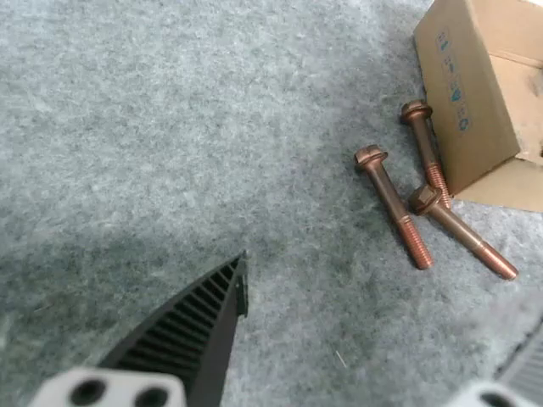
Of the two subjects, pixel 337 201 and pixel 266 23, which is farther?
pixel 266 23

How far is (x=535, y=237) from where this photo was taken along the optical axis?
0.762 feet

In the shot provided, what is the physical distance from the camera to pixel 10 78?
181mm

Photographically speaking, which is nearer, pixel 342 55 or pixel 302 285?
pixel 302 285

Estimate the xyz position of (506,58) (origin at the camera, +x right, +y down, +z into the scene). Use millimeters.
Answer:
(192, -118, 312)

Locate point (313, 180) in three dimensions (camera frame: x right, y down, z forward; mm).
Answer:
(23, -12, 205)

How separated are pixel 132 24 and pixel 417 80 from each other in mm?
190

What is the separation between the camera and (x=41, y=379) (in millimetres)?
134

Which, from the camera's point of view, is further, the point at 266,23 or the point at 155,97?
the point at 266,23

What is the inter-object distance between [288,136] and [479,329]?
0.458 feet

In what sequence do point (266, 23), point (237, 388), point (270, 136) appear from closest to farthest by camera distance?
point (237, 388), point (270, 136), point (266, 23)

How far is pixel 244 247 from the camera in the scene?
0.177 m

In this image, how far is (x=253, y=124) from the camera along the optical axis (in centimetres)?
21.1

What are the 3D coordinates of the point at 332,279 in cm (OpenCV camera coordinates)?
(2.9, 3.7, 18.2)

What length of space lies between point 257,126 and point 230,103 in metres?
0.021

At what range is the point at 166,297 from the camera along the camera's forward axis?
157 millimetres

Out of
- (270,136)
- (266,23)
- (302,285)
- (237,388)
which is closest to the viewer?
(237,388)

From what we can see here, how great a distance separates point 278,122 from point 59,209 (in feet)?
0.389

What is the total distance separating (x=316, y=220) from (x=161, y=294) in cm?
8.2

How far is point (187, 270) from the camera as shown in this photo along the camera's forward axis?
164 millimetres

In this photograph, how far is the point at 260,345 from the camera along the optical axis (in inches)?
6.27

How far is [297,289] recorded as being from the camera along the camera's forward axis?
0.573 ft

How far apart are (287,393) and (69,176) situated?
0.426ft
